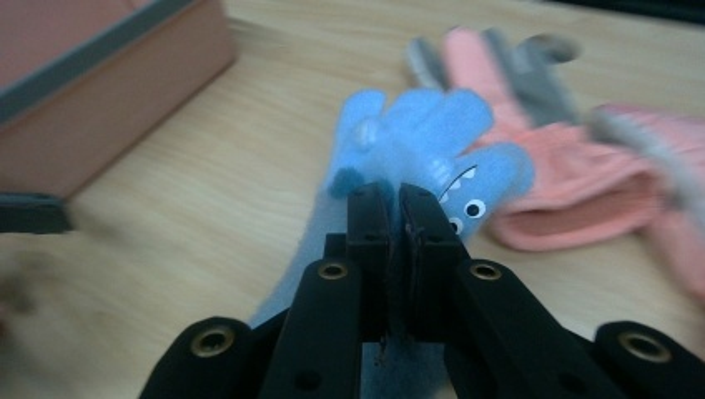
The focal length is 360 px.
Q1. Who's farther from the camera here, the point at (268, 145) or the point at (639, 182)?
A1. point at (268, 145)

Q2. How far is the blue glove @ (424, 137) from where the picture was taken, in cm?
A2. 12.3

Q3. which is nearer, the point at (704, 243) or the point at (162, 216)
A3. point at (704, 243)

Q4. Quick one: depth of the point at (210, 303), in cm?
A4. 21.9

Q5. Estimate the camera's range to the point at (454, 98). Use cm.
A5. 13.1

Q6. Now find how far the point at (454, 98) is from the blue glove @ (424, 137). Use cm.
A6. 2.1

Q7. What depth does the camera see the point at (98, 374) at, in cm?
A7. 19.8

